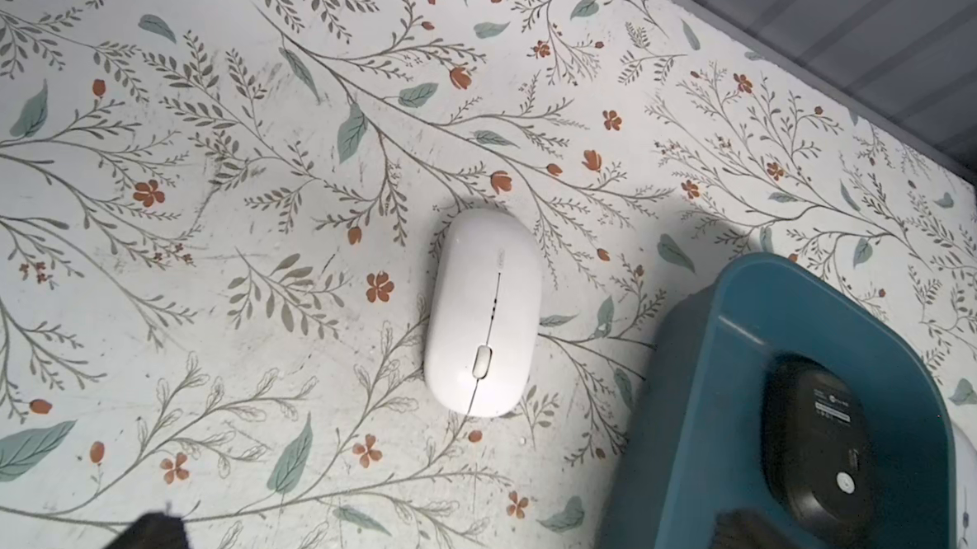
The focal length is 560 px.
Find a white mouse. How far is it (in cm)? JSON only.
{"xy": [483, 329], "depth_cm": 28.8}
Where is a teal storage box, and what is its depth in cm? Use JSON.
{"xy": [769, 312], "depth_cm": 35.1}
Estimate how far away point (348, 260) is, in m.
0.307
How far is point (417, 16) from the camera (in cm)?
38.0
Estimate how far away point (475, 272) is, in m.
0.296
